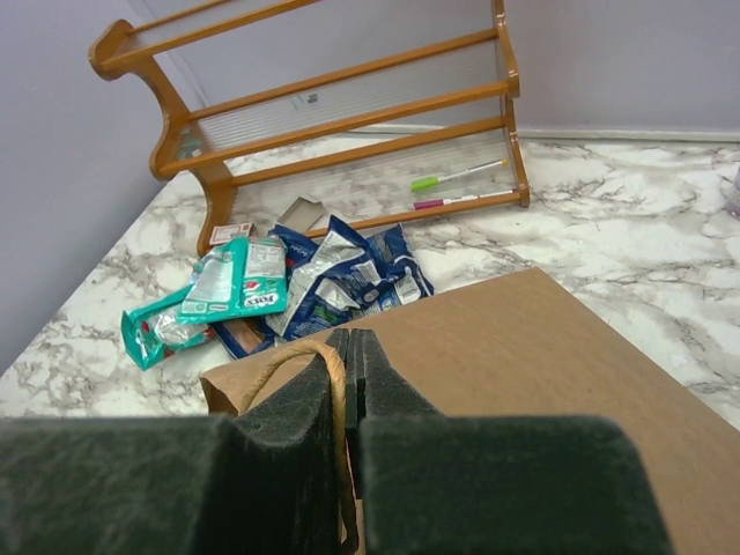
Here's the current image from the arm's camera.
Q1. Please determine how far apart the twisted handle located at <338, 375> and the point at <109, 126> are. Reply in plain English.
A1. The actual distance between the twisted handle located at <338, 375> and the point at <109, 126> is close to 36.1 inches.

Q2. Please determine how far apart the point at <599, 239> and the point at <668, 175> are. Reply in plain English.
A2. The actual distance between the point at <599, 239> and the point at <668, 175> is close to 5.3 inches.

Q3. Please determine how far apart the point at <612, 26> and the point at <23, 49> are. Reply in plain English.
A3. The actual distance between the point at <612, 26> and the point at <23, 49> is close to 33.2 inches.

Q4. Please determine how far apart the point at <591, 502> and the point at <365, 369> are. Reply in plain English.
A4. The actual distance between the point at <591, 502> and the point at <365, 369> is close to 3.0 inches.

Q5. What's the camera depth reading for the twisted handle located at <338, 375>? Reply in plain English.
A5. The picture puts the twisted handle located at <338, 375> at a depth of 4.0 inches.

